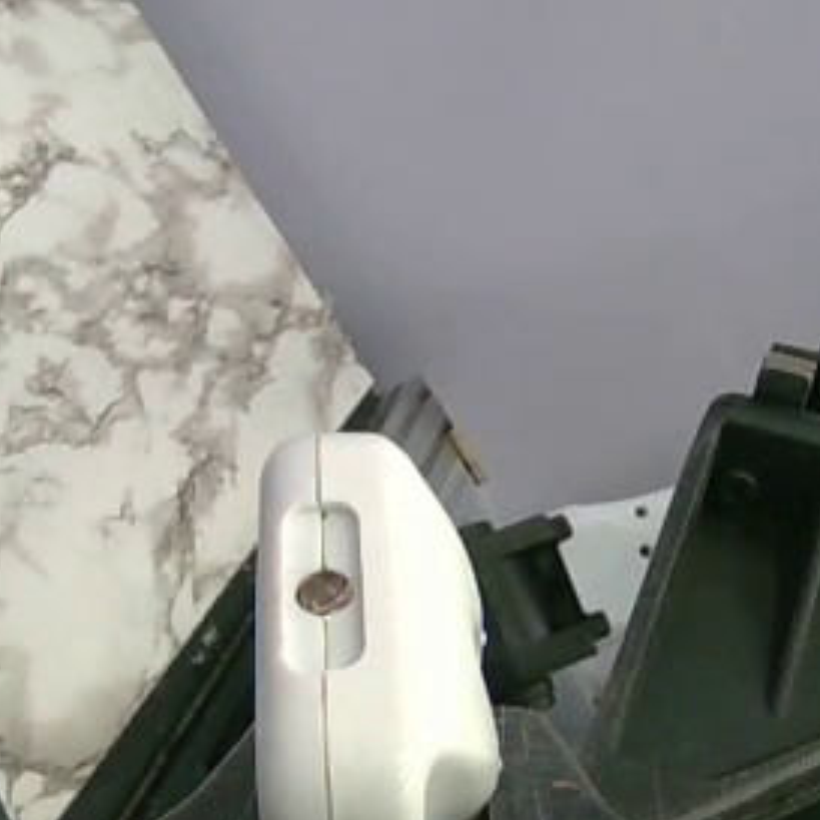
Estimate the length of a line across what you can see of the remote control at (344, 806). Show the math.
Real size ≈ 2.0 cm
Edges: (259, 806), (485, 806)
Size in pixels = 485 − 259 = 226 px
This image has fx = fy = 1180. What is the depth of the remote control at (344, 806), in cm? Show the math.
Depth = focal length × real size / size in pixels = 1180 × 2.0 / 226 = 10.4 cm
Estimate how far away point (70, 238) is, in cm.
55.8
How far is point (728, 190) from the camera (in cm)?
71.3
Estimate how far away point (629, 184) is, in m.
0.722
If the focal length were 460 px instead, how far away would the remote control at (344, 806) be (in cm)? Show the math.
Depth = focal length × real size / size in pixels = 460 × 2.0 / 226 = 4.1 cm
